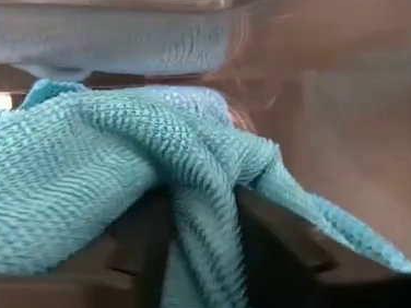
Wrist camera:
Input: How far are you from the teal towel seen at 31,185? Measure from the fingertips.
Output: 2.1 inches
